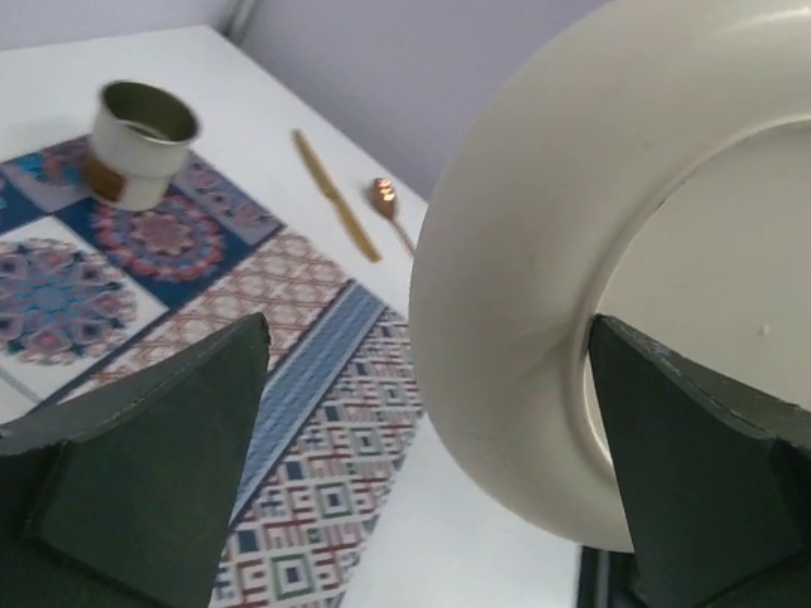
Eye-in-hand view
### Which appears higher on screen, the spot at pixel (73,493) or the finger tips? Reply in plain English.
In the photo, the finger tips appear higher than the spot at pixel (73,493).

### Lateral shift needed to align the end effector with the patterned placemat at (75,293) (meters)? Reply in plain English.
Centering the tool tip on the patterned placemat calls for a sideways translation of 0.250 meters left.

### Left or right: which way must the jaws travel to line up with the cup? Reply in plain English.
To grasp the cup, the jaws have to slide left.

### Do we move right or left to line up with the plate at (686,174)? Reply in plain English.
With the gripper as reference, the plate sits to the right.

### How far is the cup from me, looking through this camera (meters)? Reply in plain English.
From the lens, the cup is about 0.449 meters away.

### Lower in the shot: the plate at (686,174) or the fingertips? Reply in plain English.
The fingertips are lower in the shot.

